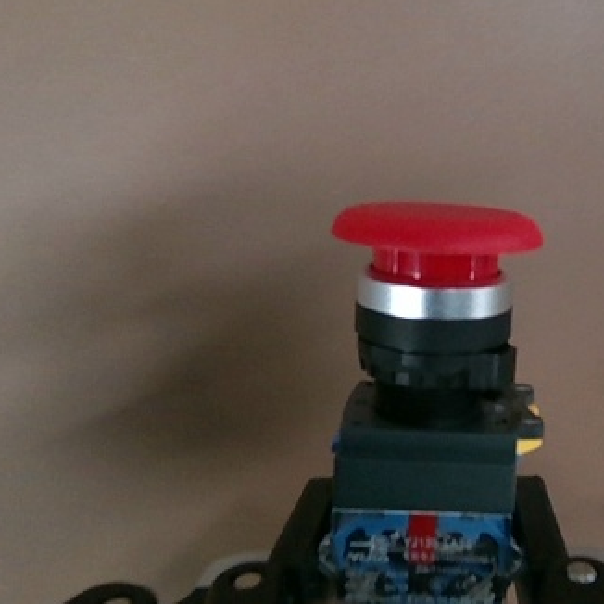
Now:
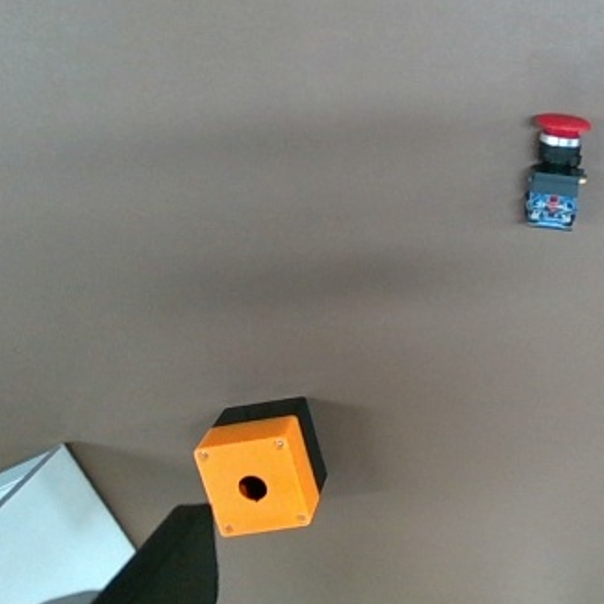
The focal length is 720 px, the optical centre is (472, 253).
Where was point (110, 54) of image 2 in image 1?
[407, 72]
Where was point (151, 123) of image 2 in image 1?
[478, 140]
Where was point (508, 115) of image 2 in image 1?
out of view
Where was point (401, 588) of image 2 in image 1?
out of view
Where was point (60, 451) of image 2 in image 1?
hidden
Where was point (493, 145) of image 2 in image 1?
out of view
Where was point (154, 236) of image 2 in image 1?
[514, 282]
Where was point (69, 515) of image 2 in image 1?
out of view
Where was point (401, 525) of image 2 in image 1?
out of view
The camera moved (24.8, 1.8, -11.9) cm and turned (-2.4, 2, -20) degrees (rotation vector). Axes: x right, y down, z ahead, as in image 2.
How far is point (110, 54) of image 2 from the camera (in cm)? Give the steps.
Same point in image 1: (407, 72)
Lens distortion: small
Corrected for the turn = (407, 72) rotated by (2.4, -2, 20) degrees = (453, 24)
Parallax in x = 453 - 110 = 343 px
Pixels from centre = 453 - 472 = -19 px
Depth = (focal length * move right - pixels from centre * move ahead) / parallax = (720 * 24.8 - (-19) * (-11.9)) / 343 = (17856 - 226.1) / 343 = 17629.9 / 343 = 51.4 cm
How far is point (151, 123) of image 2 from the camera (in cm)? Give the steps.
Same point in image 1: (478, 140)
Lens distortion: small
Corrected for the turn = (478, 140) rotated by (2.4, -2, 20) degrees = (497, 114)
Parallax in x = 497 - 151 = 346 px
Pixels from centre = 497 - 472 = 25 px
Depth = (focal length * move right - pixels from centre * move ahead) / parallax = (720 * 24.8 - 25 * (-11.9)) / 346 = (17856 - (-297.5)) / 346 = 18153.5 / 346 = 52.5 cm
